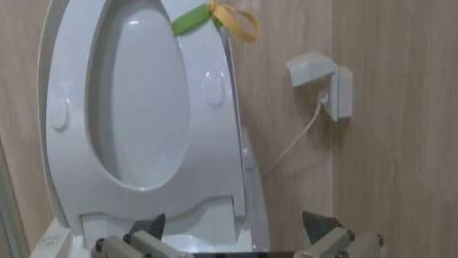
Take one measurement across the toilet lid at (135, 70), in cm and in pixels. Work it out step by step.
Actual span ≈ 36.4 cm
Edges: (39, 81), (231, 61)
Span in the image = sqrt((231 - 39)^2 + (81 - 61)^2) = 193 px
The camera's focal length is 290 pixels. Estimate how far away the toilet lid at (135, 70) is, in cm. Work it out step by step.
Depth = focal length * actual span / span in the image = 290 * 36.4 / 193 = 54.7 cm
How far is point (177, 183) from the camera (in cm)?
55.6
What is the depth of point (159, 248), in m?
0.15
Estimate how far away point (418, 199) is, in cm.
50.7
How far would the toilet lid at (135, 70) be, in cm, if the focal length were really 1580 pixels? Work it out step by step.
Depth = focal length * actual span / span in the image = 1580 * 36.4 / 193 = 298.0 cm
